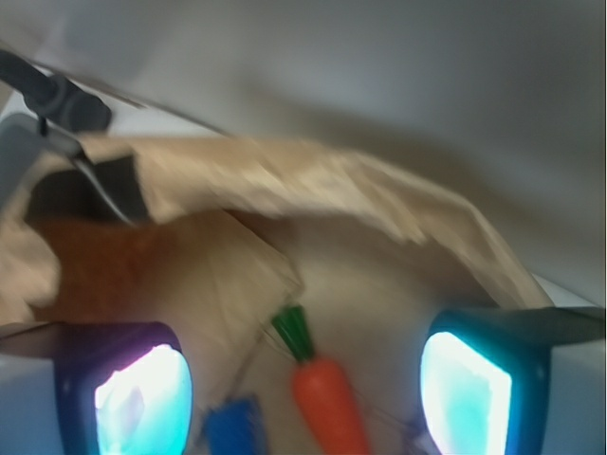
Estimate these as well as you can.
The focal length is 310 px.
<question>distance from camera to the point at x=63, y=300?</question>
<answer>Approximately 6.9 in.</answer>
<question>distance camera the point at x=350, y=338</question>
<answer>The camera is 7.1 in from the point at x=350, y=338.</answer>
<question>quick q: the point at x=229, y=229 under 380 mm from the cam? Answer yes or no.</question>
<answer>Yes</answer>
